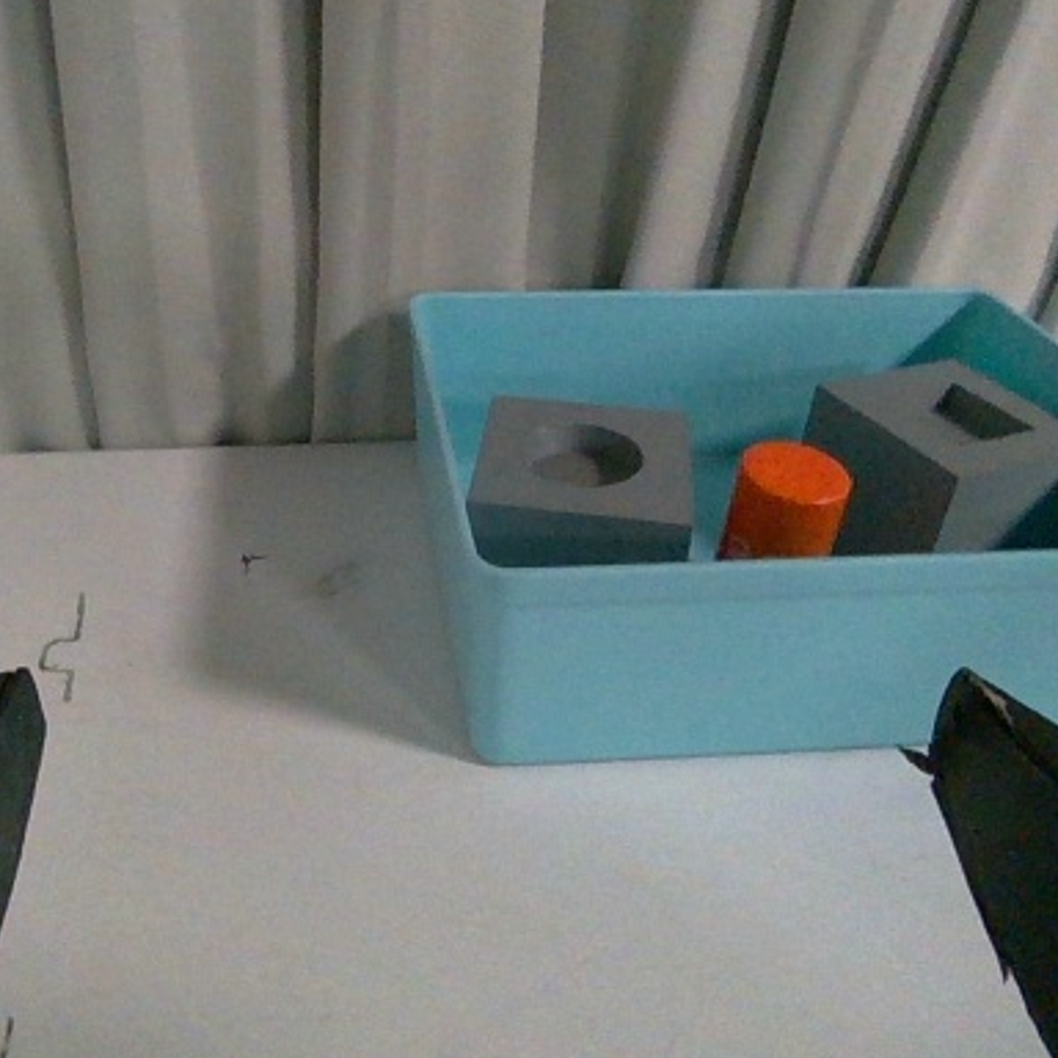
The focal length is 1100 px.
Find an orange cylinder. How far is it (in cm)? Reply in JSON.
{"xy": [783, 500], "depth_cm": 44.9}
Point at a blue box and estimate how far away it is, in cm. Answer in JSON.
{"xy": [778, 651], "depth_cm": 40.4}
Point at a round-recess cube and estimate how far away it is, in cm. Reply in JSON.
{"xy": [588, 483], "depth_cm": 47.3}
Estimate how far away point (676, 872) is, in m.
0.397
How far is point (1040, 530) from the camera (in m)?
0.506
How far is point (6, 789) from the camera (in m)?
0.092
